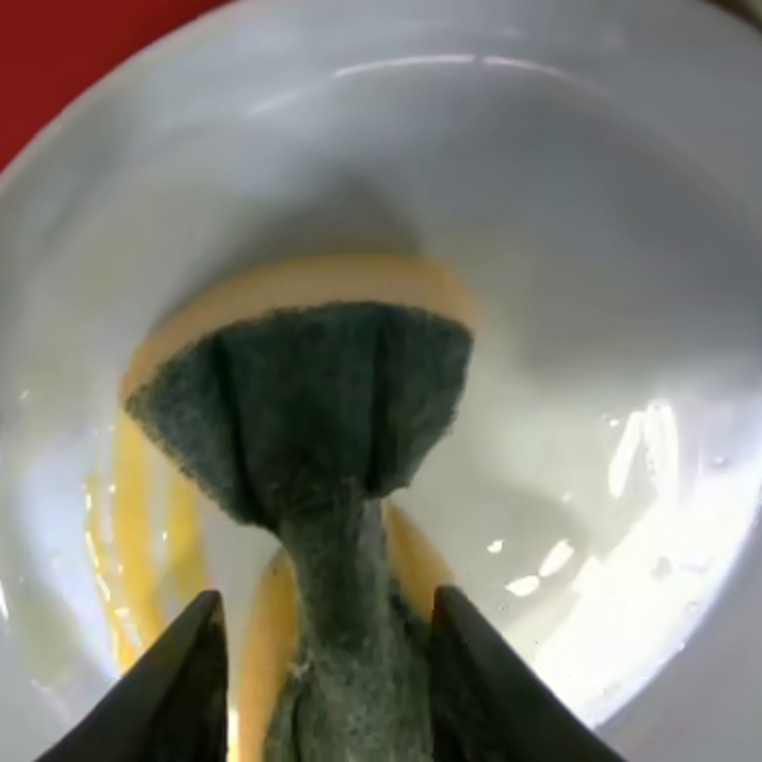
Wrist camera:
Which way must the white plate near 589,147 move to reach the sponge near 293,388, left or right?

left

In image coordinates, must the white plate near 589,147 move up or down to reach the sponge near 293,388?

down

